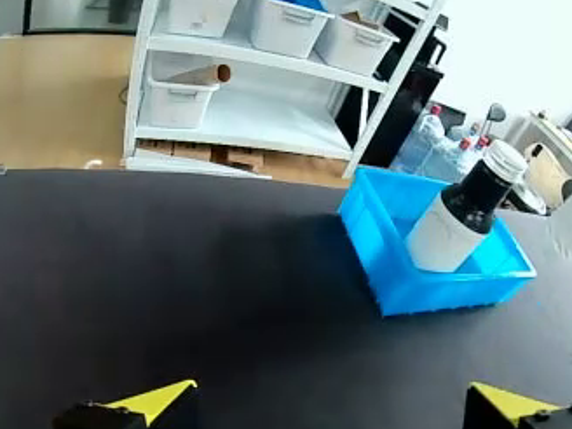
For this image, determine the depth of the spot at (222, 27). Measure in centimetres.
That's 129.7 cm.

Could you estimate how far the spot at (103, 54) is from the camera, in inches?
88.2 in, roughly.

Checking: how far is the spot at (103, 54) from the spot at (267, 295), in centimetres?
About 262.0 cm.

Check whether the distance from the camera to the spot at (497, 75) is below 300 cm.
yep

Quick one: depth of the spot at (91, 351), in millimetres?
247 mm.

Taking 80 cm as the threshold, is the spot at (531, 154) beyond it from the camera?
yep

